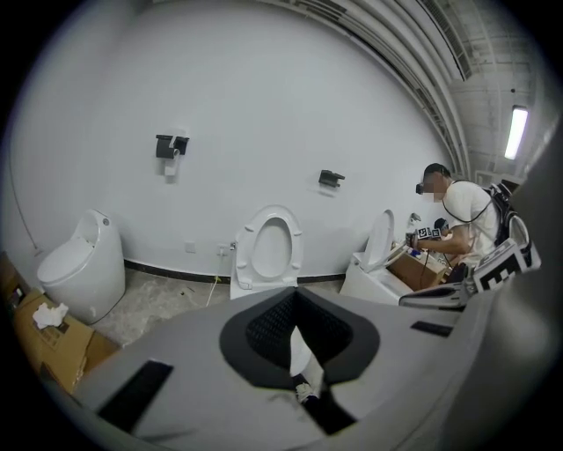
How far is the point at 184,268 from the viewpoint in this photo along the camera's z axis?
34.75 inches

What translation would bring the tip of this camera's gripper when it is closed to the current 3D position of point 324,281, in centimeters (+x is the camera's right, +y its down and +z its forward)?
(37.5, 61.7, 128.5)

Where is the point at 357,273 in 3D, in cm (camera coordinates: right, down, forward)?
(57.8, 44.3, 102.5)

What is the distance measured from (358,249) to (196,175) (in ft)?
5.457

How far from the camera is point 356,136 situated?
93.4 cm

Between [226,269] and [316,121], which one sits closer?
[316,121]

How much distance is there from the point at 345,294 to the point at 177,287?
1.463 meters

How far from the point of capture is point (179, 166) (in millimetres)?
657

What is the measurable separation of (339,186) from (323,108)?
2.043ft

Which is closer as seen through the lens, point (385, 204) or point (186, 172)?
point (186, 172)

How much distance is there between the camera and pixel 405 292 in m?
0.825

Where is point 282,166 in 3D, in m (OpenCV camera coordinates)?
(-0.050, -0.377, 0.865)

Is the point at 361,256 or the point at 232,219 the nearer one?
the point at 232,219

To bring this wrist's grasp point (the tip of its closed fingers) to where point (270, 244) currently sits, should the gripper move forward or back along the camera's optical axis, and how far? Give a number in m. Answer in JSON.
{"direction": "forward", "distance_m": 0.592}

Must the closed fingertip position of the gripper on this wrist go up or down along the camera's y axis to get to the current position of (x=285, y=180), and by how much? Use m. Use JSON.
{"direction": "up", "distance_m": 0.347}

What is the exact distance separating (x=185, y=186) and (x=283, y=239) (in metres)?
0.721

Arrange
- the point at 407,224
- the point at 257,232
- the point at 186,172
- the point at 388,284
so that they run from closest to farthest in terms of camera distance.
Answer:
the point at 257,232 → the point at 186,172 → the point at 388,284 → the point at 407,224

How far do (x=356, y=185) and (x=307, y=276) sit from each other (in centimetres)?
100.7

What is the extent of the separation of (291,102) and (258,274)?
108.9 centimetres

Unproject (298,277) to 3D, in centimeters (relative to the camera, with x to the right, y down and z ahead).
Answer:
(8.5, 56.2, 126.8)

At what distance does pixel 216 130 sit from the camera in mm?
658

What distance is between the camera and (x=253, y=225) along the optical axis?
611 millimetres

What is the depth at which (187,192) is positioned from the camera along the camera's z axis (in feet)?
2.392

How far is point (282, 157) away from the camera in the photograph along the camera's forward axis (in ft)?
2.761

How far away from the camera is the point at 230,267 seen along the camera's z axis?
1.009m

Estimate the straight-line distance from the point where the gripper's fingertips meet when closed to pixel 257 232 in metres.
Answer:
0.533

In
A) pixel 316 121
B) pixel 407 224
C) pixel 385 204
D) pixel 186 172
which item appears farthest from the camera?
pixel 407 224
